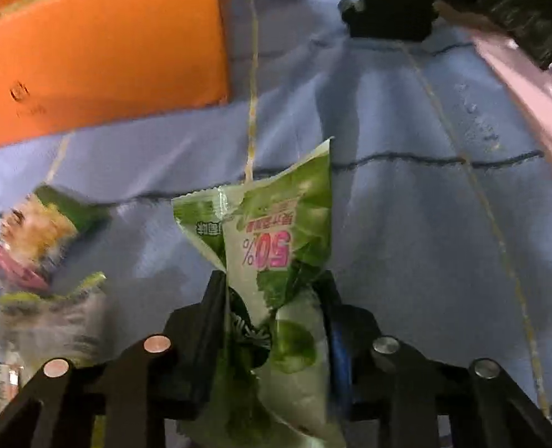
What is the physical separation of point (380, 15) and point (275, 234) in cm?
31.1

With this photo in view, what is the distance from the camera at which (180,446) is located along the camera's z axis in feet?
0.394

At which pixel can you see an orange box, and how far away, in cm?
(77, 66), 19.7 cm

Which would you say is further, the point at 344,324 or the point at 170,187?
the point at 170,187

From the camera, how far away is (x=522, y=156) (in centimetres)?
20.4

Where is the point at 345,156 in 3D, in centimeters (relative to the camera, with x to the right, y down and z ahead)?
(4.5, -4.3, 21.2)

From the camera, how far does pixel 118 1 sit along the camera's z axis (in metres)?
0.165

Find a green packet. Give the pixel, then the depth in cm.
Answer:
[288, 238], 9.3 cm

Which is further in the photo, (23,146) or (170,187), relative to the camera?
(23,146)

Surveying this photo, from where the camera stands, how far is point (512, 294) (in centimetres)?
15.1

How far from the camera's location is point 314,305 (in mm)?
95

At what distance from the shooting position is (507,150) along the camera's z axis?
0.685ft

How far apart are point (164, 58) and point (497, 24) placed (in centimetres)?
30.7

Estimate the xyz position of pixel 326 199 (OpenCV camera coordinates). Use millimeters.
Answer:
(14, -7, 96)

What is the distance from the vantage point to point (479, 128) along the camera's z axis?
0.223m

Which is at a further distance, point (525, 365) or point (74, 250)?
point (74, 250)

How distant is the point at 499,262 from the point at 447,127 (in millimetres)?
113

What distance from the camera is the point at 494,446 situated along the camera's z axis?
0.147 ft

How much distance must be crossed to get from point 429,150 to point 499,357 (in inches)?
5.57
